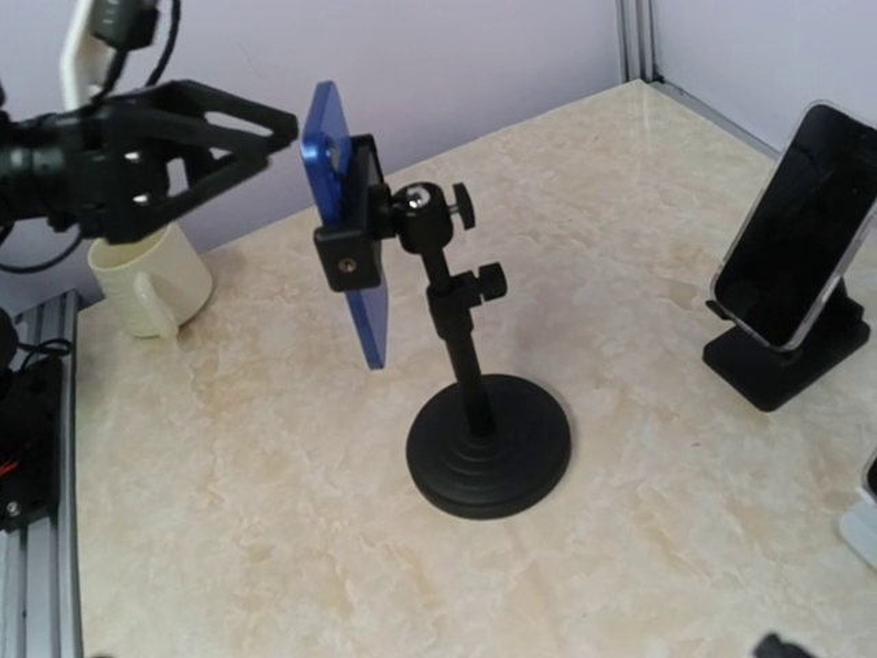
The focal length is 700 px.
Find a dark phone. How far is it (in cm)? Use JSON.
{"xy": [799, 240], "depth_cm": 40.0}
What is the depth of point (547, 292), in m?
0.572
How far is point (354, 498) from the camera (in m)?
0.471
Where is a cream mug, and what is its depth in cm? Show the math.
Position in the image: (154, 280)
Endpoints: (110, 303), (195, 252)
Apparent size = √((195 - 110)² + (303 - 252)²) = 99 px
Real size ≈ 9.4 cm
Depth = focal length × real size / apparent size = 700 × 9.4 / 99 = 66.5 cm
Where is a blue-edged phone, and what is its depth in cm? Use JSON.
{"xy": [324, 143], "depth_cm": 28.9}
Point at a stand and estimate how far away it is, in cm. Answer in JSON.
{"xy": [488, 442], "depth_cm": 45.6}
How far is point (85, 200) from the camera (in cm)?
31.5
